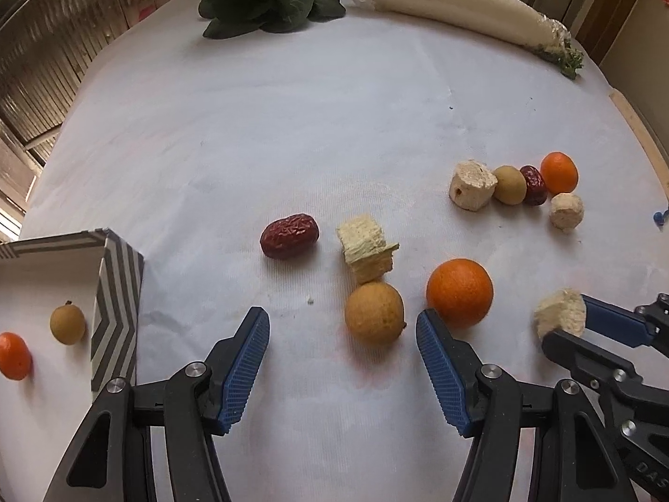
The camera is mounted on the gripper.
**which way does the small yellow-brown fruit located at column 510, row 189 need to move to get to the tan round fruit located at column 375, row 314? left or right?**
left

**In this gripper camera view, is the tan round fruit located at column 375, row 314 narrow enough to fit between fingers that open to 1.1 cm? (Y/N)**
N

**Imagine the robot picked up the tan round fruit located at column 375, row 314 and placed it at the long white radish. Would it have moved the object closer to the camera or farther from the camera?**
farther

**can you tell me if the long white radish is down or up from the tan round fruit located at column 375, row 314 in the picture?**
up

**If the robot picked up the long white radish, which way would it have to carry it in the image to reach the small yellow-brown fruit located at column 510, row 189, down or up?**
down

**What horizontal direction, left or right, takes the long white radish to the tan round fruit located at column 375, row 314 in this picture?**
left

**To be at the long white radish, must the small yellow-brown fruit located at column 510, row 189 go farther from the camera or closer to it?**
farther

